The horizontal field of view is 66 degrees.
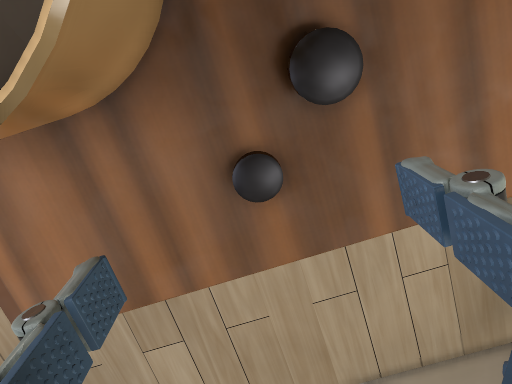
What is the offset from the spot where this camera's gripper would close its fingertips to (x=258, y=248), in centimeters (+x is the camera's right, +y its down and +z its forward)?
(0.2, 1.9, 10.1)

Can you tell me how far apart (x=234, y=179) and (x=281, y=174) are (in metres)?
0.03

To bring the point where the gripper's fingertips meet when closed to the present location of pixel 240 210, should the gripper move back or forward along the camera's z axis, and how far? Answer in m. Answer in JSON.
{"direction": "forward", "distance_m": 0.091}

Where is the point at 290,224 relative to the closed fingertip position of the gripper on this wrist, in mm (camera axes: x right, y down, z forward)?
(24, 2, 96)

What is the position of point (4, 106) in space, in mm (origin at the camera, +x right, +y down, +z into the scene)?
(-69, -23, 108)

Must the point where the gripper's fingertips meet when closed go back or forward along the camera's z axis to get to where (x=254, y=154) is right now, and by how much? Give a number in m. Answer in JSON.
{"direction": "forward", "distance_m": 0.071}

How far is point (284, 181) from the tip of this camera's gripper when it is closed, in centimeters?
9.2

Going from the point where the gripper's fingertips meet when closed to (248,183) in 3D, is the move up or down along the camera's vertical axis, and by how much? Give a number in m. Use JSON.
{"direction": "up", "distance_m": 0.025}

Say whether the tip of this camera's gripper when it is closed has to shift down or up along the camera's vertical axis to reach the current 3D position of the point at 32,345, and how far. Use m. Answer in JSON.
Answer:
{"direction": "down", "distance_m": 0.027}

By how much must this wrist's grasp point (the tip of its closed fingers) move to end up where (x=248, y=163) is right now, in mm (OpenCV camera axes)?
(-4, -37, 72)

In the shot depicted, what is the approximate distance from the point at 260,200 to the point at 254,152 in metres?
0.03

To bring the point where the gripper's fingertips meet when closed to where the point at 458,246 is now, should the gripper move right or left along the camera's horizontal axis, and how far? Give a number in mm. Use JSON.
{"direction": "right", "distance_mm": 65}

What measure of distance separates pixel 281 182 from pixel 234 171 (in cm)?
3.0

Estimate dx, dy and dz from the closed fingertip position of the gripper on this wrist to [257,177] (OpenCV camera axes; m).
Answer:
(0.002, -0.029, 0.075)

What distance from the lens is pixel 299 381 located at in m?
1.30

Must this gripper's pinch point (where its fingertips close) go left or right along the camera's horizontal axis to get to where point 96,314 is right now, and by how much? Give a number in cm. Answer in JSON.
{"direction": "left", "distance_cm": 6.1}

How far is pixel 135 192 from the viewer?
255mm

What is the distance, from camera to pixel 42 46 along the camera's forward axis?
103mm

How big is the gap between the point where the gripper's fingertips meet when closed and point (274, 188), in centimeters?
8.2

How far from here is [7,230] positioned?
0.26 metres
